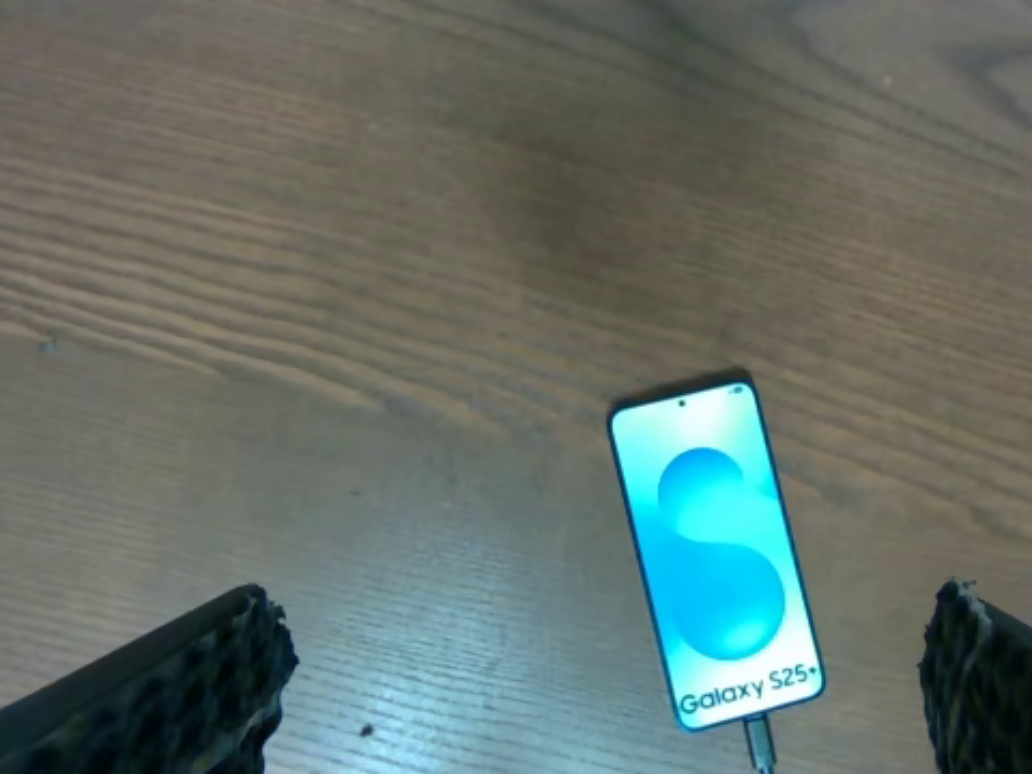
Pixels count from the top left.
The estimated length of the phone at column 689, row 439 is 16.1 cm.
